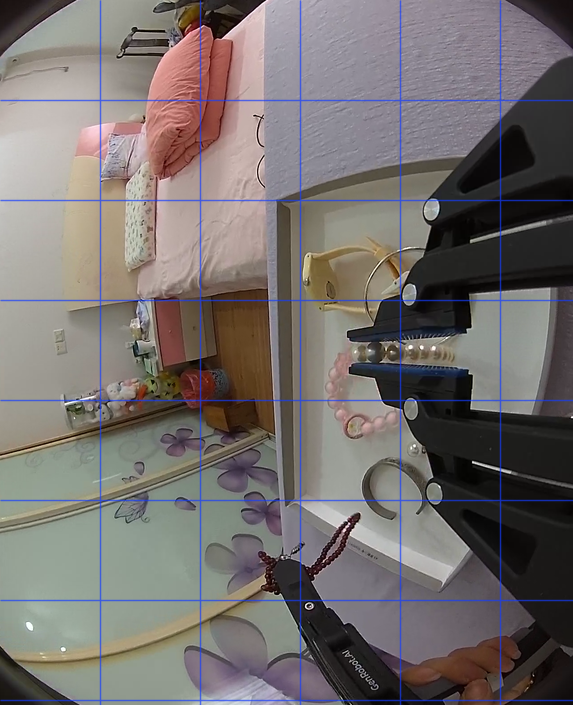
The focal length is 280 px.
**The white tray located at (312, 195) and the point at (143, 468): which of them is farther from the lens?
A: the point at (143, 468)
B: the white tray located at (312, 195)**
A

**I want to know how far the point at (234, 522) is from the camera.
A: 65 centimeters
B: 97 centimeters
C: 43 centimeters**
B

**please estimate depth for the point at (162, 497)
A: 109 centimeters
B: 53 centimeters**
A

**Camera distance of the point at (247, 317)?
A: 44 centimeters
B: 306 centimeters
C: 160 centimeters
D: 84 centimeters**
C

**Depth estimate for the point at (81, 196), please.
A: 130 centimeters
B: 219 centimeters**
A

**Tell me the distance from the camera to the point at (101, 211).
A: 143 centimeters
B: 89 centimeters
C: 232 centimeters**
A

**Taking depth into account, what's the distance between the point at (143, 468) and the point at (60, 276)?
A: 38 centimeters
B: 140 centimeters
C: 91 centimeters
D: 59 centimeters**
B

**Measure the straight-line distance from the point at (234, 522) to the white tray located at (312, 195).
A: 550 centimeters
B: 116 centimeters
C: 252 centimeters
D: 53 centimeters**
B

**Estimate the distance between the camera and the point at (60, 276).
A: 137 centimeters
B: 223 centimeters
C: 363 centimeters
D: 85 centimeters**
A

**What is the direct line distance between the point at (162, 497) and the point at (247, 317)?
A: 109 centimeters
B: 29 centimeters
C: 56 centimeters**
A

